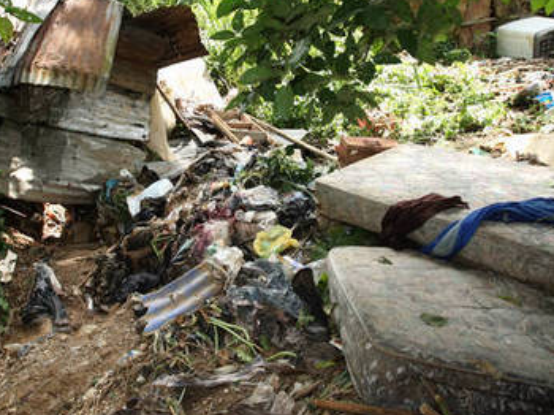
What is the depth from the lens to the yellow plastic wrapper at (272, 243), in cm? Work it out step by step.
Opposite edges: (252, 250), (292, 231)
True size parallel to the image plane ~ 35.0 cm
Size in the image = sqrt((292 - 252)**2 + (250 - 231)**2) = 44 px
Focal length ~ 480 px
Distance = focal length * true size / size in the image = 480 * 35.0 / 44 = 381.8 cm
